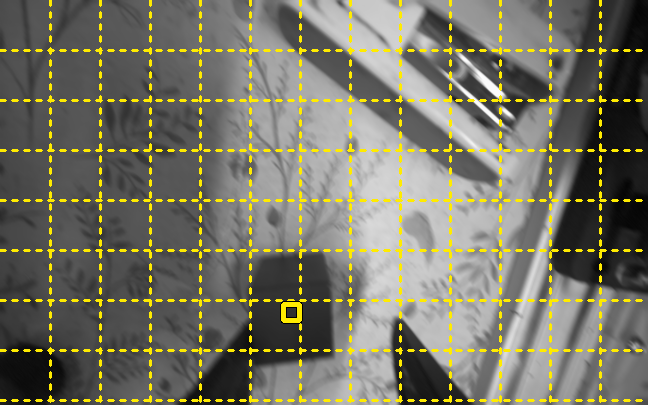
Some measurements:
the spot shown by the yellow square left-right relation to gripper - Left
